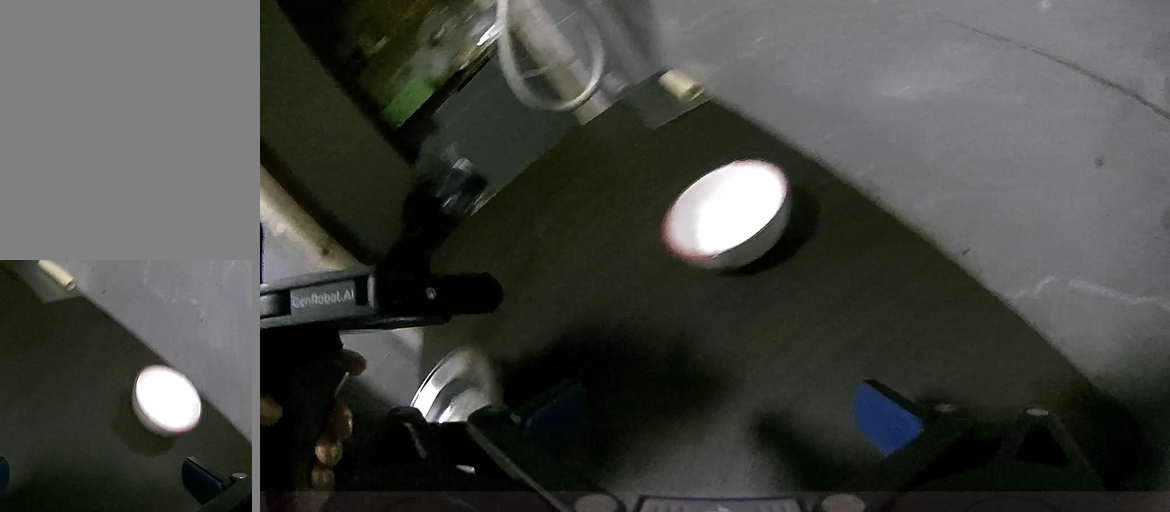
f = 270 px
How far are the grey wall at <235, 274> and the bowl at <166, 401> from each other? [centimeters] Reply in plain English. I'd say 17.5 cm.
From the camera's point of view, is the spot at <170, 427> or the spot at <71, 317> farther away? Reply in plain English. The spot at <71, 317> lies farther out.
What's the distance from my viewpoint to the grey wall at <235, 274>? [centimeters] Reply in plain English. 27.6 cm or so.
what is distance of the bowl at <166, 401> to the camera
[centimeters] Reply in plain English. Around 31.0 cm.
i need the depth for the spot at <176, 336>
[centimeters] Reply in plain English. It's 36.9 cm away.
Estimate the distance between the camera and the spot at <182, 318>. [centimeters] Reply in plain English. The camera is 35.1 cm from the spot at <182, 318>.
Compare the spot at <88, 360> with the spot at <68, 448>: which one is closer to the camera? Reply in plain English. Pretty sure it's the spot at <68, 448>.
